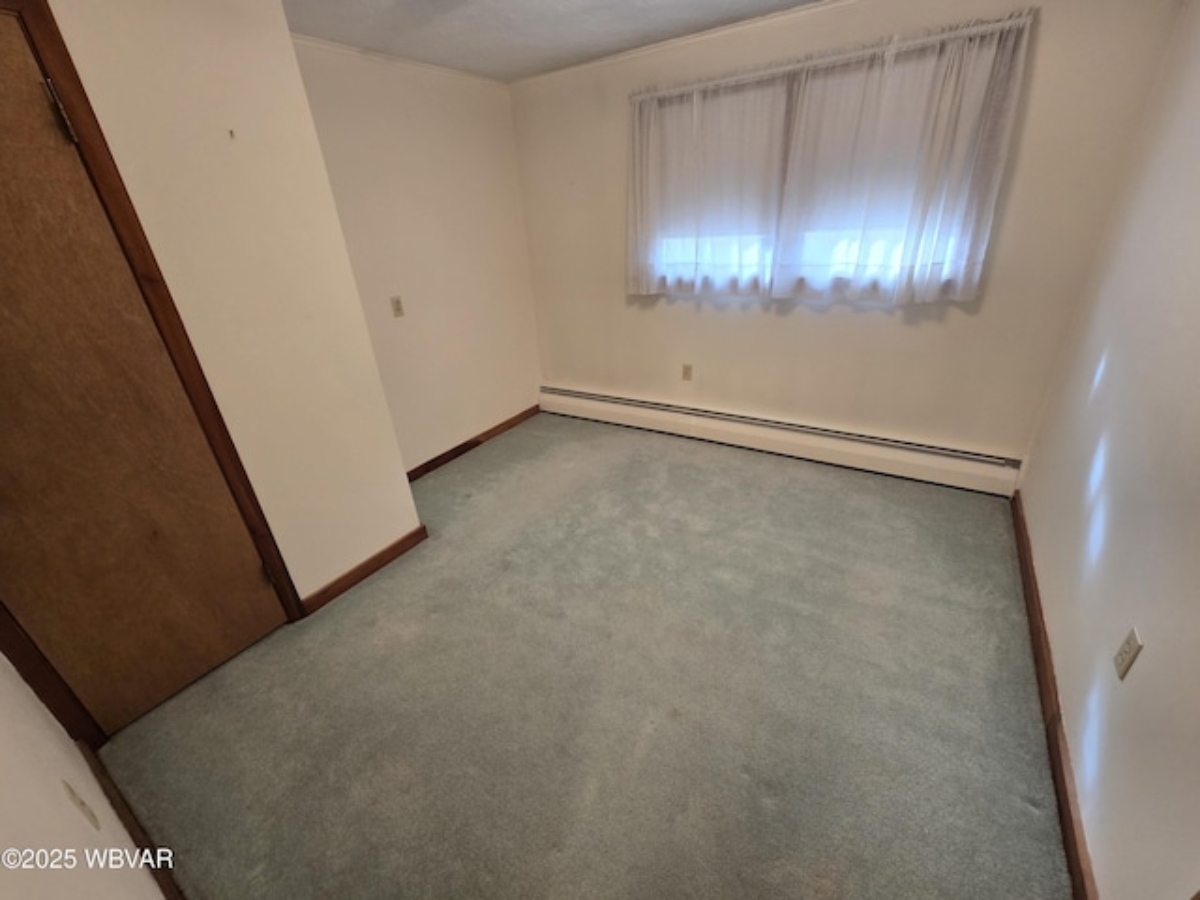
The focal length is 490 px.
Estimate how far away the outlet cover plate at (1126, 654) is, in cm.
107.9
